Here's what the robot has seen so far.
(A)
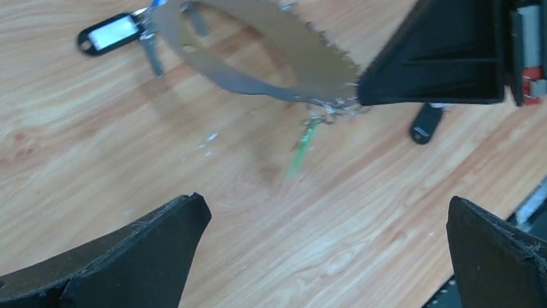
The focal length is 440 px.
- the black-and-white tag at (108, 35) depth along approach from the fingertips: 18.4 cm.
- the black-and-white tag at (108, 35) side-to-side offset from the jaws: 15.7 cm left.
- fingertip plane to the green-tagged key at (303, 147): 14.3 cm.
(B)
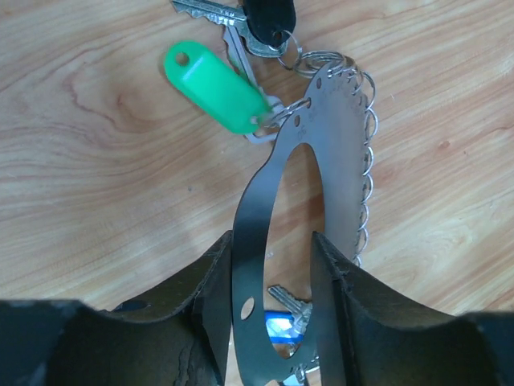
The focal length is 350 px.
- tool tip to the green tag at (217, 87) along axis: 5.0 cm.
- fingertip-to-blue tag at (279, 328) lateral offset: 0.3 cm right.
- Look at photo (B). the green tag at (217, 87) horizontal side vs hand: Left.
